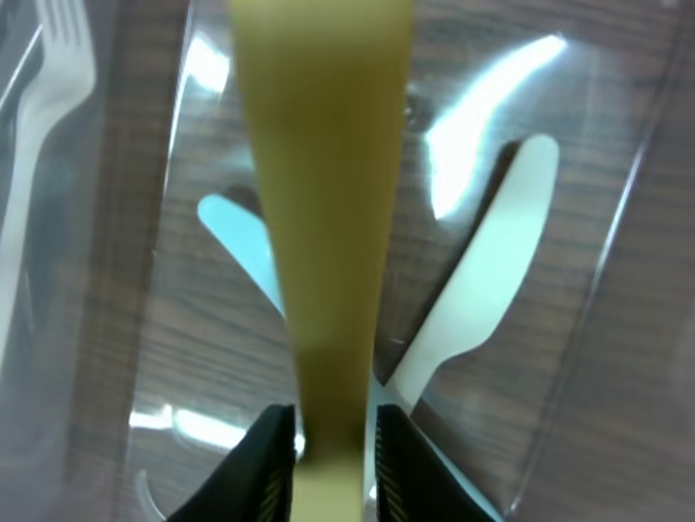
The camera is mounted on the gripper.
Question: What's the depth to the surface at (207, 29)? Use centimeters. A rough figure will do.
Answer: It's 16 cm away.

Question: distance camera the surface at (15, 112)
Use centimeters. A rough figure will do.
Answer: Its depth is about 17 cm.

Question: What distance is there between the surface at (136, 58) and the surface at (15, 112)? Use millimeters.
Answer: The distance is about 51 mm.

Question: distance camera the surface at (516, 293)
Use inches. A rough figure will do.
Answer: Looks like 7 in.

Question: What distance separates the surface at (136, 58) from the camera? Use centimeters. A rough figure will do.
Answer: The depth is 16 cm.

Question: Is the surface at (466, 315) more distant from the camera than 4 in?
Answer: yes

